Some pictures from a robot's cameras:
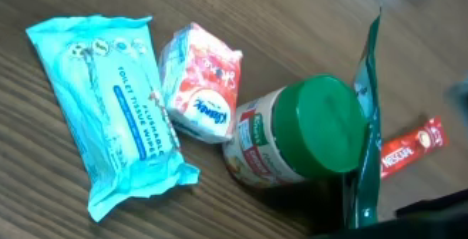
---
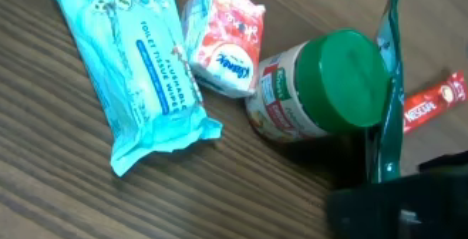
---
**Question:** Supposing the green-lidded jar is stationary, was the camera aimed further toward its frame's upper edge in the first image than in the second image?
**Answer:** yes

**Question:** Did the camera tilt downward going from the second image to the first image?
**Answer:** no

